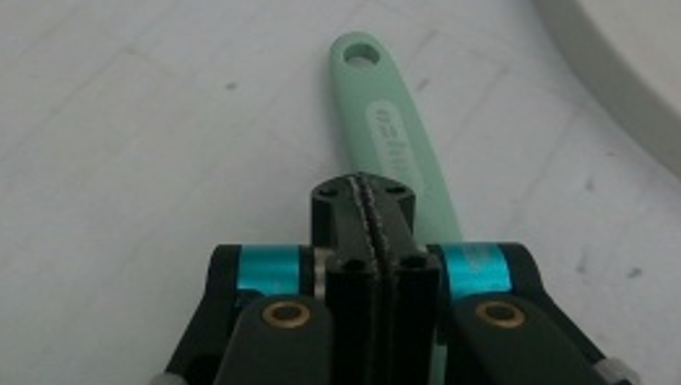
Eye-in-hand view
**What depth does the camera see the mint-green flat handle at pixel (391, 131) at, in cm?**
12 cm from the camera.

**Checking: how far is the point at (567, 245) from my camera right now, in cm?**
Close to 12 cm.

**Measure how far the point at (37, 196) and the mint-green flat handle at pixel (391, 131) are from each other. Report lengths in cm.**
Looks like 8 cm.

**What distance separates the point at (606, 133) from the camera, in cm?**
I'd estimate 13 cm.

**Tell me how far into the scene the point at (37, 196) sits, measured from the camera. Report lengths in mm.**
Approximately 116 mm.

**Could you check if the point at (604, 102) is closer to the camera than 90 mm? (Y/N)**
N

